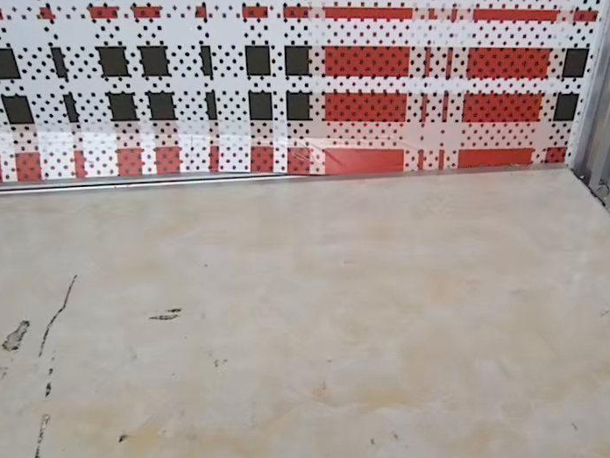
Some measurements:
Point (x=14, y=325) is 0.0 centimeters above the table.
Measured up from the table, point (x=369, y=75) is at 7.5 centimeters.
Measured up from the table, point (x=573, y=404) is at 0.0 centimeters.
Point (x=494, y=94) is 5.7 centimeters above the table.
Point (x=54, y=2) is 12.8 centimeters above the table.
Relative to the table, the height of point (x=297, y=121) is 4.2 centimeters.
